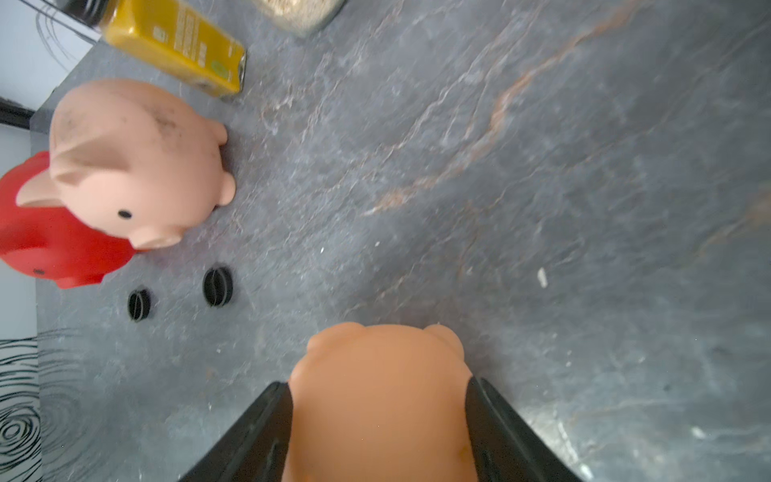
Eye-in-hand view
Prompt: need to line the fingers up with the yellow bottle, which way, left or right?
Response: Left.

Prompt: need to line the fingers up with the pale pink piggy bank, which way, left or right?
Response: Left.

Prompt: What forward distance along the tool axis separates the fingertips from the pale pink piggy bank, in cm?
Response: 11.3 cm.

